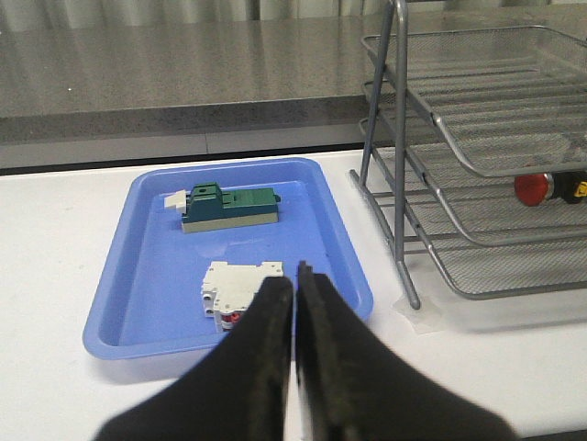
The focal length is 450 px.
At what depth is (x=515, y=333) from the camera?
421mm

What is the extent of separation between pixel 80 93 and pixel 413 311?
1.954 feet

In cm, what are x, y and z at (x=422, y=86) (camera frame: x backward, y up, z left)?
(-53.0, 13.4, -14.9)

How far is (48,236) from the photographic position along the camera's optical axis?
0.565 metres

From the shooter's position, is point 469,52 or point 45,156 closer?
point 469,52

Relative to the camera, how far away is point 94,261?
1.719ft

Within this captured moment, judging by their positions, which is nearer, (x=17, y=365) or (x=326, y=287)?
(x=326, y=287)

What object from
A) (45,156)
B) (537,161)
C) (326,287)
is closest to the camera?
(326,287)

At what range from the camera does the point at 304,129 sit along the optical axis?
709 millimetres

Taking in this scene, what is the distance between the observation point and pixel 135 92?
2.338ft

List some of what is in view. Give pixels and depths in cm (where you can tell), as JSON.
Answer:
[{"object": "rack", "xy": [459, 137]}, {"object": "tray", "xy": [137, 303], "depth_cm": 45.9}]

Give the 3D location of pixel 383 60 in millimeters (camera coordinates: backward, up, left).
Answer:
(-496, 155, -98)

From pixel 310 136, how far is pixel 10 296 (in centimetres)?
45.2

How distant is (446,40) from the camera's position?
612mm

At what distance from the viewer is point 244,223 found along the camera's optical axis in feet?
1.843

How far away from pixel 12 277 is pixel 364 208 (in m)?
0.421

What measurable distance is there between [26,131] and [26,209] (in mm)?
124

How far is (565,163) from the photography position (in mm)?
347
